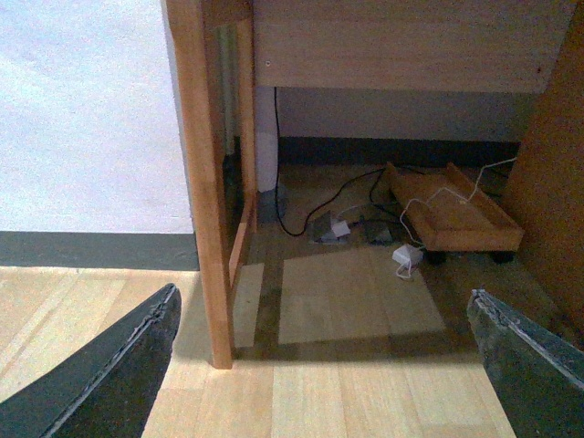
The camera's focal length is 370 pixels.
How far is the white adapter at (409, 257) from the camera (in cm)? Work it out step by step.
Physical size ≈ 6.1 cm
Opposite edges: (399, 247), (416, 264)
Apparent size = √((416 - 399)² + (264 - 247)²) = 24 px
Distance = focal length · physical size / apparent size = 370 · 6.1 / 24 = 94.0 cm
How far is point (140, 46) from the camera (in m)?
0.655
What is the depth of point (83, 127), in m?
0.751
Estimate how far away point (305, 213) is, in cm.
115.4
